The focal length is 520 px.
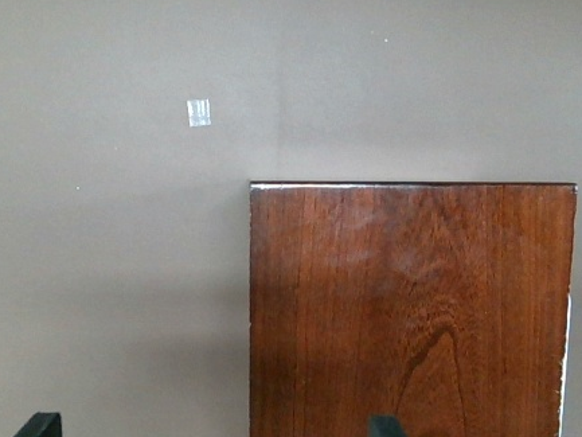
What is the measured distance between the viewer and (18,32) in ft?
1.862

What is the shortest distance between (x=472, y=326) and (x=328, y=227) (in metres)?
0.141

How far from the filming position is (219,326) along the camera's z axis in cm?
61.7

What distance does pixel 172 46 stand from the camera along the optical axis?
58.5cm

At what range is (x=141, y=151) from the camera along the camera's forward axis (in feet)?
1.941

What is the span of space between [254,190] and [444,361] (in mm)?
205

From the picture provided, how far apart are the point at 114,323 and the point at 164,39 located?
0.335 m

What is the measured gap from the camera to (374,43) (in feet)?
1.988

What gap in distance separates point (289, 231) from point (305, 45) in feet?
0.934

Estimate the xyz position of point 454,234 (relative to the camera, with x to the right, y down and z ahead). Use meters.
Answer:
(0.127, 0.013, 0.417)

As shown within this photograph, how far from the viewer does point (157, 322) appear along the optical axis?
610mm

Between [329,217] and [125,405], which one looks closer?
[329,217]

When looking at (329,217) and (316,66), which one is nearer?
(329,217)

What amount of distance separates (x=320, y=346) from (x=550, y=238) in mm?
199

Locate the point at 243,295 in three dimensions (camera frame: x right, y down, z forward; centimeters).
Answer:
(-5.7, 9.1, 61.6)

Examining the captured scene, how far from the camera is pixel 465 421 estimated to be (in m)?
0.432

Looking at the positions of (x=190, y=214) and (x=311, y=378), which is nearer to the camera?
(x=311, y=378)

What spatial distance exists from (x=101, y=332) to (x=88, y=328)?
1.7cm

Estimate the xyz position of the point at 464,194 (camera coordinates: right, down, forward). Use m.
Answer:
(0.133, -0.019, 0.415)

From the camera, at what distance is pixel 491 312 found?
425mm

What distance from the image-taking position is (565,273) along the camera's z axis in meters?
0.428
